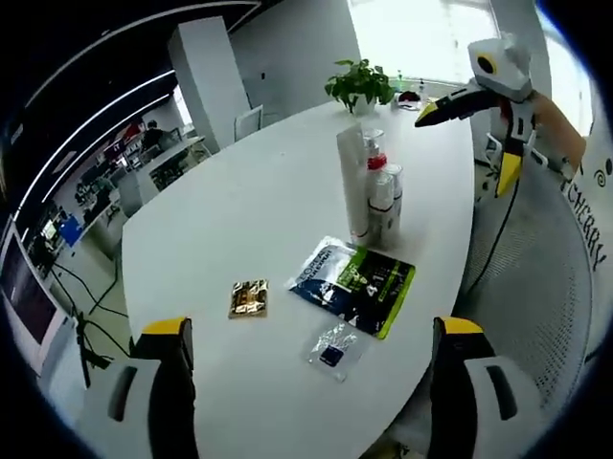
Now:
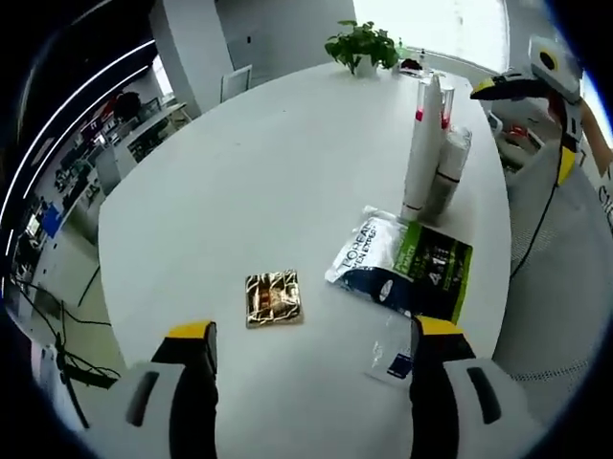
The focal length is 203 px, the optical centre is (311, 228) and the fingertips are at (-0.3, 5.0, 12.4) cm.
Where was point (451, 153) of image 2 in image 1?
[378, 188]
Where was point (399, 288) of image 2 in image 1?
[339, 296]
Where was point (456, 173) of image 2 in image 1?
[383, 204]
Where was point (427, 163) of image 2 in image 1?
[354, 198]
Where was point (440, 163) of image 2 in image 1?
[370, 198]
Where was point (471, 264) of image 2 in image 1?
[412, 281]
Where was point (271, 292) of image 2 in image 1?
[248, 294]
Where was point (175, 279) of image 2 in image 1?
[183, 284]
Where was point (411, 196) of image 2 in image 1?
[351, 226]
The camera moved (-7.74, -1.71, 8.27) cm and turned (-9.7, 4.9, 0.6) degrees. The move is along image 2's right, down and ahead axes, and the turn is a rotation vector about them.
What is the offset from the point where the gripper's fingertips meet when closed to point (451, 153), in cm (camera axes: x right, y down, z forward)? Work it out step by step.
Same point in image 1: (378, 188)
Lens distortion: too large to triangulate
Depth by eye ~ 15.2 cm
Right of the camera ~ 13.7 cm
Down from the camera ~ -7.3 cm
Offset = (right, down, depth) - fingertips = (13.7, -7.3, 15.2) - (-0.3, 5.0, 12.4) = (14.0, -12.3, 2.8) cm
Between the fingers? no
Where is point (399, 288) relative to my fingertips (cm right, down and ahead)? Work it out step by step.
Same point in image 1: (339, 296)
Lens distortion: too large to triangulate
Depth by eye ~ 19.1 cm
Right of the camera ~ 9.3 cm
Down from the camera ~ 6.2 cm
Offset = (right, down, depth) - fingertips = (9.3, 6.2, 19.1) - (-0.3, 5.0, 12.4) = (9.6, 1.2, 6.7) cm
Between the fingers? no
